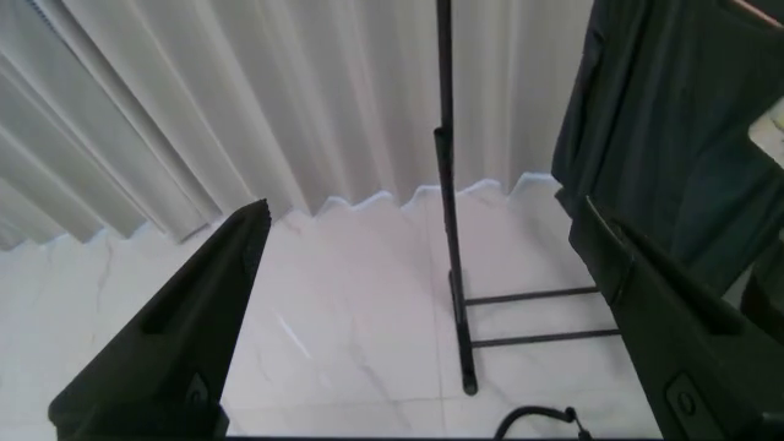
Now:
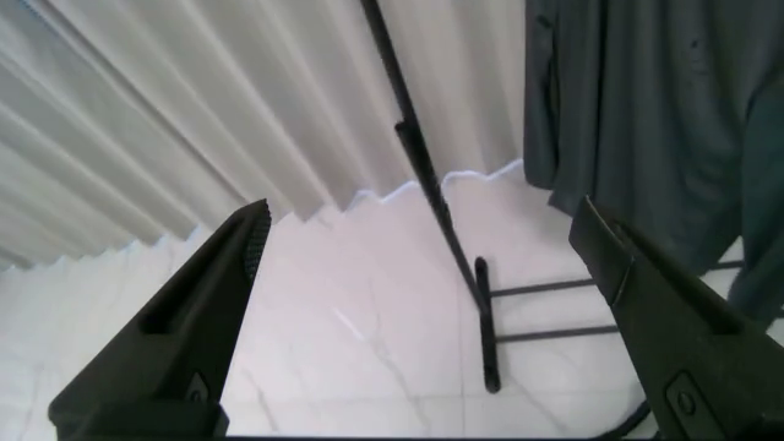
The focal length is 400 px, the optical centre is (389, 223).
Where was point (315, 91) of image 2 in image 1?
[308, 92]
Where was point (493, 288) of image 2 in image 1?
[467, 297]
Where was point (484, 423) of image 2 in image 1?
[464, 424]
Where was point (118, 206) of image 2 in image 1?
[53, 192]
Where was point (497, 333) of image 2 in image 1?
[473, 339]
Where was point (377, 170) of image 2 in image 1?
[354, 178]
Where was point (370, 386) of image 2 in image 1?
[347, 391]
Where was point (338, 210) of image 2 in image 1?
[308, 215]
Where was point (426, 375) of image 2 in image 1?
[405, 379]
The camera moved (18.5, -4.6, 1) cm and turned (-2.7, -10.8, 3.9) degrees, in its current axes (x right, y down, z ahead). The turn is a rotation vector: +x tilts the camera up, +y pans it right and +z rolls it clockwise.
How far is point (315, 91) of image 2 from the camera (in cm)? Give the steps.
Same point in image 1: (308, 92)
Lens distortion: small
Without the rotation = (308, 92) rotated by (2.7, 10.8, -3.9) degrees = (375, 77)
Parallax in x = 375 - 315 = 60 px
Pixels from centre = 375 - 389 = -14 px
Depth = (focal length * move right - pixels from centre * move ahead) / parallax = (400 * 18.5 - (-14) * 1) / 60 = (7400 - (-14)) / 60 = 7414 / 60 = 123.6 cm
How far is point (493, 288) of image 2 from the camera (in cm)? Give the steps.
Same point in image 1: (467, 297)
Lens distortion: small
Without the rotation = (467, 297) rotated by (2.7, 10.8, -3.9) degrees = (553, 273)
Parallax in x = 553 - 493 = 60 px
Pixels from centre = 553 - 389 = 164 px
Depth = (focal length * move right - pixels from centre * move ahead) / parallax = (400 * 18.5 - 164 * 1) / 60 = (7400 - 164) / 60 = 7236 / 60 = 120.6 cm
